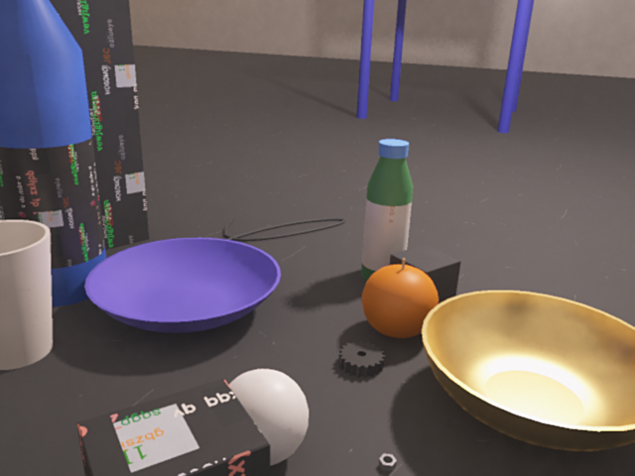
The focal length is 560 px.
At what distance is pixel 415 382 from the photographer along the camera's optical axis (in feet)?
1.475

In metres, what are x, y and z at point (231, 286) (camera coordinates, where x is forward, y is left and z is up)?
(0.581, 0.089, -0.050)

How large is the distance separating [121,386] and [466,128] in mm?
1239

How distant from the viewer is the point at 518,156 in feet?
3.925

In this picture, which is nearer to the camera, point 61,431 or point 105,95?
point 61,431

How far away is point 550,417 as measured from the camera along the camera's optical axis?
409 millimetres

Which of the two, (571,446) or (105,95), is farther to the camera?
(105,95)

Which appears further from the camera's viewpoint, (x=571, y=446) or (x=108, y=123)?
(x=108, y=123)

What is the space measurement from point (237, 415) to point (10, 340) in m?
0.245

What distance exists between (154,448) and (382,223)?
0.368 m

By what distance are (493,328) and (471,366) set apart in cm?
4.7

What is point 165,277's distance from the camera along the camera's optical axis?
58.8 centimetres

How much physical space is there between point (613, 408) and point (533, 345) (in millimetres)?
82

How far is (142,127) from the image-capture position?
133.7 cm

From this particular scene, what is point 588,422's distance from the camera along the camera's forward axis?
1.327 ft

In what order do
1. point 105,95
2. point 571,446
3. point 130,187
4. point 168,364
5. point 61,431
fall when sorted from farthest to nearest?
point 130,187 > point 105,95 > point 168,364 > point 61,431 > point 571,446

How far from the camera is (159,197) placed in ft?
2.806

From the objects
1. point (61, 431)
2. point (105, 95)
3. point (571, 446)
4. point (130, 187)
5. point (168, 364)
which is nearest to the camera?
point (571, 446)

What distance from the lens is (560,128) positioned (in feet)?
4.980

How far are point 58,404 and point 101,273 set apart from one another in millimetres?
159

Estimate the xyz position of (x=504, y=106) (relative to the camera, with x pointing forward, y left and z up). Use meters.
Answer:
(1.408, -0.470, 0.330)

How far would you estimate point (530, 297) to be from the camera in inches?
19.34

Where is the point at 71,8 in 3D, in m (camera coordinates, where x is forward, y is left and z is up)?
(0.564, 0.247, 0.231)
